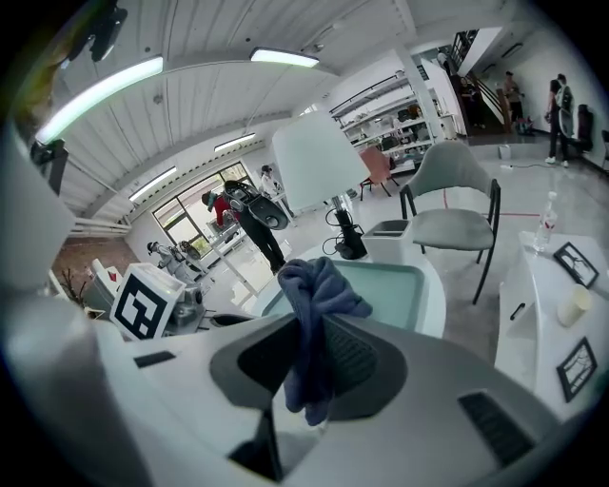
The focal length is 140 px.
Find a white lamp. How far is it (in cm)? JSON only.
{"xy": [318, 163], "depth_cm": 24.9}
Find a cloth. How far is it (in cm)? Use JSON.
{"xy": [316, 289], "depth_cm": 11.4}
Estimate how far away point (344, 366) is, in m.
0.073
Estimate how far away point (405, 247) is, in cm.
25.8
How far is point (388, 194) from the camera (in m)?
2.129
